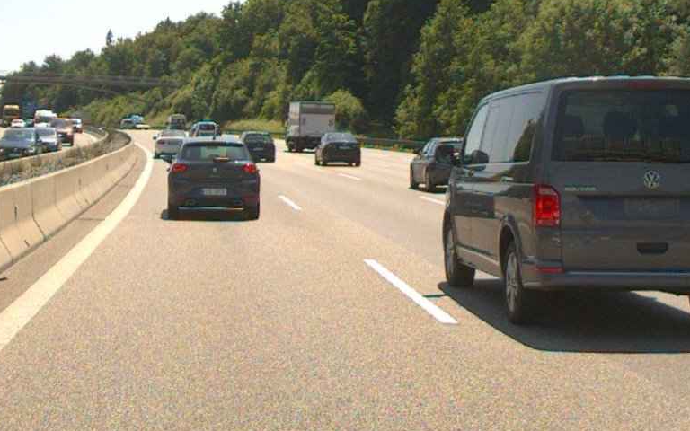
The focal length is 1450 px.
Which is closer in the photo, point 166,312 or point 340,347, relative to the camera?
point 340,347

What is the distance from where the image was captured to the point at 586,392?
354 inches

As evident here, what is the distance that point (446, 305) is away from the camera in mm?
13448

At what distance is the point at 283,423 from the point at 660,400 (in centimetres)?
237

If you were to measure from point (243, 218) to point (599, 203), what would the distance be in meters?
17.0

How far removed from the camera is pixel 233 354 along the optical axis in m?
10.2

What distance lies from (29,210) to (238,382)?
35.8ft

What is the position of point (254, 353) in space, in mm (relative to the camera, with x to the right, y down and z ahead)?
(-642, 933, 10342)

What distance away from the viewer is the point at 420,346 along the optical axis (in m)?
10.8

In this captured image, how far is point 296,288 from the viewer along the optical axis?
1472 centimetres

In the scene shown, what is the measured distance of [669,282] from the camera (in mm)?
10281

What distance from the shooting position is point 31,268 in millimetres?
16459

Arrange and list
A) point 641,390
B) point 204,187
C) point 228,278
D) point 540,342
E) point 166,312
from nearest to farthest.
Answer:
point 641,390
point 540,342
point 166,312
point 228,278
point 204,187

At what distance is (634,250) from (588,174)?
582 millimetres

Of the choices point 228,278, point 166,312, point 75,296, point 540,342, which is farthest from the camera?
point 228,278

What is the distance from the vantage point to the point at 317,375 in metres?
9.51

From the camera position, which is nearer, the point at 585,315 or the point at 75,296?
the point at 585,315

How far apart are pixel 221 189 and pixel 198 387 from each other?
15854mm

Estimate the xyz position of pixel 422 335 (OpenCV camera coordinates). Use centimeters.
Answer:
(60, 89, 1146)

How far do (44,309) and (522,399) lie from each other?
539cm

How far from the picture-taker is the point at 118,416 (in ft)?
25.9

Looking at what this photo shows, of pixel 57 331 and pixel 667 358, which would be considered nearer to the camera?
pixel 667 358

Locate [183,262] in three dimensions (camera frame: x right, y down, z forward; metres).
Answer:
(-1.96, 0.55, 17.59)
